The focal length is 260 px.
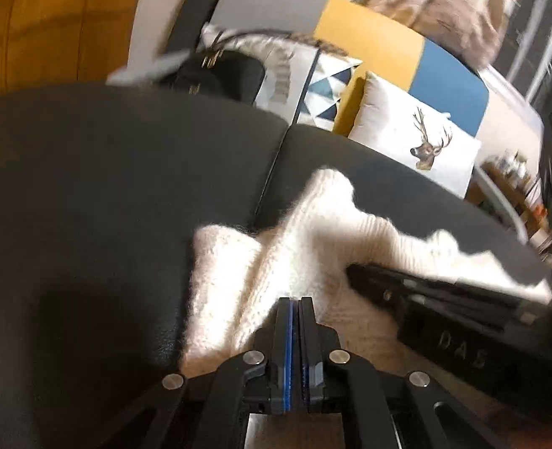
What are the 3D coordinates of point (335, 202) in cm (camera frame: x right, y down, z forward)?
(3.9, -1.4, 16.5)

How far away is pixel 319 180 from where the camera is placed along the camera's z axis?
17.0cm

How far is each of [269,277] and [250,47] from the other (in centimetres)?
77.3

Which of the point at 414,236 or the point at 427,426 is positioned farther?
the point at 414,236

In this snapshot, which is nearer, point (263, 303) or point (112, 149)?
point (263, 303)

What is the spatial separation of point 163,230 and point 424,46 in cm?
103.6

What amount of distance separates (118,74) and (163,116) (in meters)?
0.371

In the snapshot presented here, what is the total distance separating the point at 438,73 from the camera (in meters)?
0.698

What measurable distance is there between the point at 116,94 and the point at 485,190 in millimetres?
1108

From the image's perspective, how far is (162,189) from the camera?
19.5 cm

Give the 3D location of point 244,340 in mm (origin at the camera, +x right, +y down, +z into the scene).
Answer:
(-14, 48, 99)

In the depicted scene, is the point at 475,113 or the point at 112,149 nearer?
the point at 112,149

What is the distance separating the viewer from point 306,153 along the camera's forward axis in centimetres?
30.7

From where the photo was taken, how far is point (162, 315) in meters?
0.124

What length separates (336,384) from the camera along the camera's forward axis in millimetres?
65

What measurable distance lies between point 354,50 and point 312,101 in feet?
0.892

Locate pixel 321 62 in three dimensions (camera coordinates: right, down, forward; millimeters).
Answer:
(125, -475, 641)

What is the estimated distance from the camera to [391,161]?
0.389 metres

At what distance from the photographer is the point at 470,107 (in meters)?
0.734

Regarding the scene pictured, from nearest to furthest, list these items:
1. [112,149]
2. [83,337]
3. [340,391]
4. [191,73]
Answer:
1. [340,391]
2. [83,337]
3. [112,149]
4. [191,73]

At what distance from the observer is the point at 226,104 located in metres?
0.368

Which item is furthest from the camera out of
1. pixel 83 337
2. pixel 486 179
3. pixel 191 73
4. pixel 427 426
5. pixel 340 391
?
pixel 486 179

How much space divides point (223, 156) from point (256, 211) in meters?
0.086
